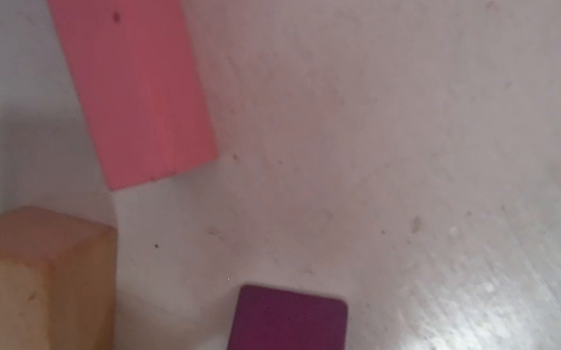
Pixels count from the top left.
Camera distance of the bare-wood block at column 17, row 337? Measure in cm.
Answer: About 8.8 cm.
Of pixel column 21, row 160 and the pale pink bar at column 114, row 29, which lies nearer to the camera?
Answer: The pale pink bar at column 114, row 29.
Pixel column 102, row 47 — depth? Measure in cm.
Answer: About 7.4 cm.
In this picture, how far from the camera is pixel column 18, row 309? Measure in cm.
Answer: About 8.6 cm.
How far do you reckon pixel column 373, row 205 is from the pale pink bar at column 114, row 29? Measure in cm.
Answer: About 6.6 cm.
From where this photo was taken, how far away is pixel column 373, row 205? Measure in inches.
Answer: About 4.0 in.
